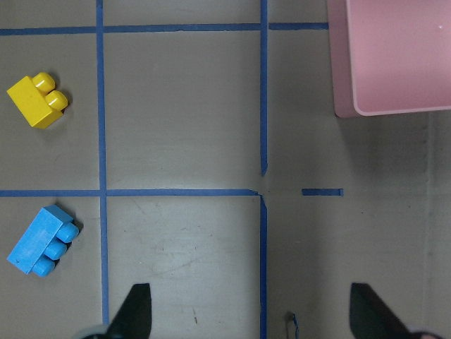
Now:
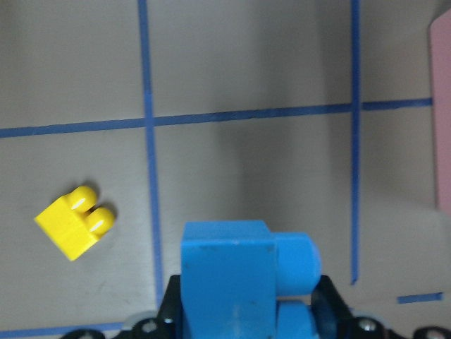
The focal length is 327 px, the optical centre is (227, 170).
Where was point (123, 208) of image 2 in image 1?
[77, 97]
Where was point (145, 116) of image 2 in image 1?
[97, 25]
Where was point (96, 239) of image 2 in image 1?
[52, 111]
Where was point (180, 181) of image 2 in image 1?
[122, 78]
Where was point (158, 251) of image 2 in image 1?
[101, 133]
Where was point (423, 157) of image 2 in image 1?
[319, 70]
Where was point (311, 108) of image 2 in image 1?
[228, 25]
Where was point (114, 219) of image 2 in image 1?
[69, 103]
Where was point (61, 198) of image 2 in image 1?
[27, 77]
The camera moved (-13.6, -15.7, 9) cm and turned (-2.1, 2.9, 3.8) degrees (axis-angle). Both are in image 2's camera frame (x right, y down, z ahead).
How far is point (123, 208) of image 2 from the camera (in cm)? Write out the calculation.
Same point in image 1: (77, 97)
Lens distortion: small
With the camera's turn undone = (77, 97) rotated by (2.1, -2.9, -3.8) degrees = (50, 93)
Disparity in y = 93 - 208 = -115 px
Pixels from centre = 93 - 170 = -77 px
Depth = (focal length × move down - pixels from centre × move ahead) / disparity = (327 × (-15.7) - (-77) × 9) / (-115) = (-5133.9 - (-693)) / (-115) = -4440.9 / (-115) = 38.6 cm
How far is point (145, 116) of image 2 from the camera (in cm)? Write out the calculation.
Same point in image 1: (97, 25)
Lens distortion: small
With the camera's turn undone = (97, 25) rotated by (2.1, -2.9, -3.8) degrees = (65, 17)
Disparity in y = 17 - 116 = -99 px
Pixels from centre = 17 - 170 = -153 px
Depth = (focal length × move down - pixels from centre × move ahead) / disparity = (327 × (-15.7) - (-153) × 9) / (-99) = (-5133.9 - (-1377)) / (-99) = -3756.9 / (-99) = 37.9 cm
